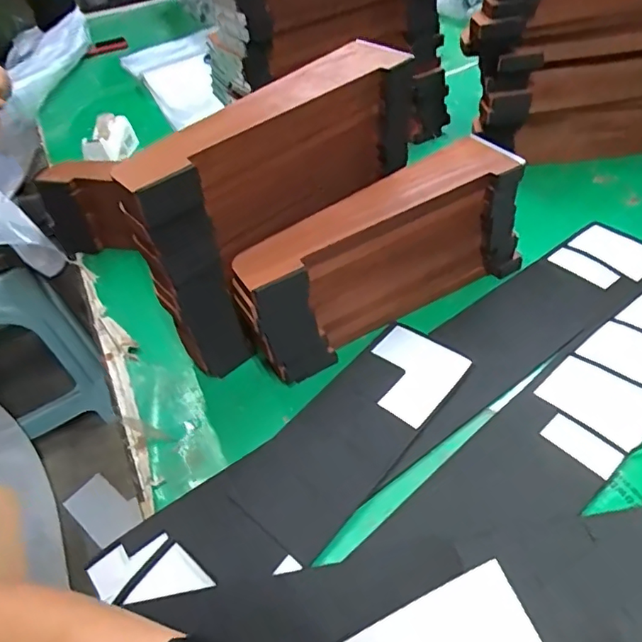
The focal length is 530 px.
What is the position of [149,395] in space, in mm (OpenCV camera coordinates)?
(-169, 73, 520)

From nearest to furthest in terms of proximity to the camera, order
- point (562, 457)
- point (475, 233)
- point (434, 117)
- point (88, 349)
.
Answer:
point (562, 457) < point (475, 233) < point (434, 117) < point (88, 349)

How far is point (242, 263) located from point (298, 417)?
14.6 centimetres

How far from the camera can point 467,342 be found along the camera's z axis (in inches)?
20.53

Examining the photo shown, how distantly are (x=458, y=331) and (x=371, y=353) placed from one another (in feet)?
0.304

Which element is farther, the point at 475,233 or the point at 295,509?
the point at 475,233

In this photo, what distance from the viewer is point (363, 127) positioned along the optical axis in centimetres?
49.9

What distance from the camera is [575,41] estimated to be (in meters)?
0.630

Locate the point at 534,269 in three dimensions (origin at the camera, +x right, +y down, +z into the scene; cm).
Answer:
(23.8, -5.7, 58.8)

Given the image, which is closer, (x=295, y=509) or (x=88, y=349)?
(x=295, y=509)

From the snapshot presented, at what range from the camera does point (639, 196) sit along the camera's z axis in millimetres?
663

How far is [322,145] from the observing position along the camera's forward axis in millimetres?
476

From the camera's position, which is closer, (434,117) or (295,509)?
(295,509)

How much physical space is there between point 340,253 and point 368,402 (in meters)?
0.135

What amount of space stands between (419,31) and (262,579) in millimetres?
697

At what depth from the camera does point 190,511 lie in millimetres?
421

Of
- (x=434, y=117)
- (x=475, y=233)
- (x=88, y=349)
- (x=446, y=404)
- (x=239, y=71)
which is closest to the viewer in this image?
(x=446, y=404)

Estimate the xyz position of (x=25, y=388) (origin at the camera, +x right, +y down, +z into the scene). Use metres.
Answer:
(-0.795, 0.182, 1.417)

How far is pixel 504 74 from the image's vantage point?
64.2cm

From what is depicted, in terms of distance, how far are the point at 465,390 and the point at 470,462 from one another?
0.072 m

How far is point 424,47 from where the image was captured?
0.740m

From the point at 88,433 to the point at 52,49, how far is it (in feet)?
3.142

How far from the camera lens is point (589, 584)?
364 mm
